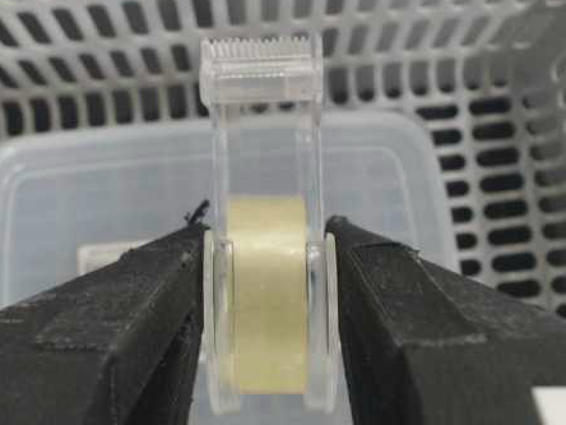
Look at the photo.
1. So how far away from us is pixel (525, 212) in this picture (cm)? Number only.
44.1
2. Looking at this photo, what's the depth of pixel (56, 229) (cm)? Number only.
35.2
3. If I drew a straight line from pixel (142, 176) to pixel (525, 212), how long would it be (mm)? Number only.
212
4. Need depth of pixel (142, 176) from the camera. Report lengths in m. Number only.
0.358
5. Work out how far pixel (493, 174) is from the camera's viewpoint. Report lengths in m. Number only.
0.442
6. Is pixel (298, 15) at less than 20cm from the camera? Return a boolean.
False
